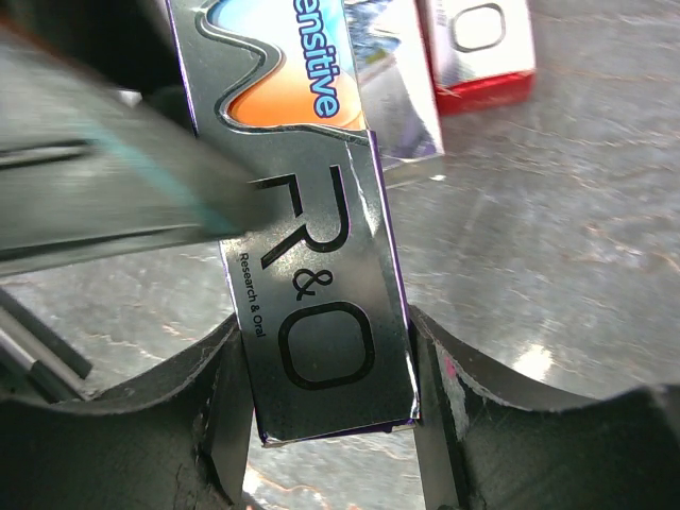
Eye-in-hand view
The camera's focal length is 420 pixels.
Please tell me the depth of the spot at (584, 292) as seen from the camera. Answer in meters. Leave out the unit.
0.221

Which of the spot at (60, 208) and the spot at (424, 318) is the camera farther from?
spot at (424, 318)

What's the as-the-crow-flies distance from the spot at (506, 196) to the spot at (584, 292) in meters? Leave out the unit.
0.067

